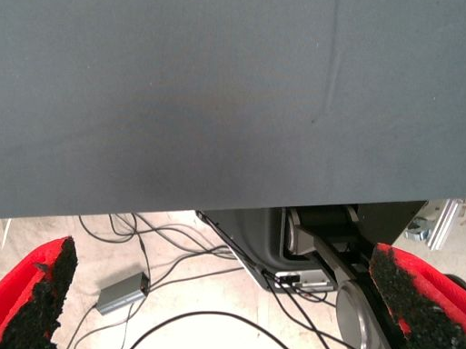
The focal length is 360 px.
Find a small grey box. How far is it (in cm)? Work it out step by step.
Pixel: (130, 290)
Edge pixels: (97, 303), (149, 282)
Size in pixels = sqrt((149 - 97)**2 + (303 - 282)**2) = 56 px
Real size ~ 22.8 cm
Depth = focal length * real size / size in pixels = 360 * 22.8 / 56 = 146.6 cm
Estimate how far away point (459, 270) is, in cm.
149.3
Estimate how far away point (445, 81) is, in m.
0.23
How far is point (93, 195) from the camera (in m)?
0.26
